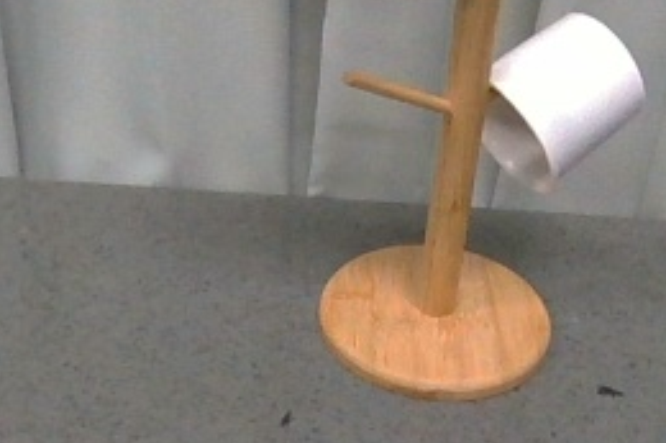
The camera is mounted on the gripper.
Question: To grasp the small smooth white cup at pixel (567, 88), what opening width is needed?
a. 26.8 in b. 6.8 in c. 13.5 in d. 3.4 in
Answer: d. 3.4 in

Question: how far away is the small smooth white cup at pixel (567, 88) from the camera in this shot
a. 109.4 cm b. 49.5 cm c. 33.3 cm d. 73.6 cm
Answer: b. 49.5 cm

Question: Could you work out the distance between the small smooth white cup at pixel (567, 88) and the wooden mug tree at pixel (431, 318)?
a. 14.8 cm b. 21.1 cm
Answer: a. 14.8 cm

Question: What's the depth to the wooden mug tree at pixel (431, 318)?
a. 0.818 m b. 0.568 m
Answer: b. 0.568 m

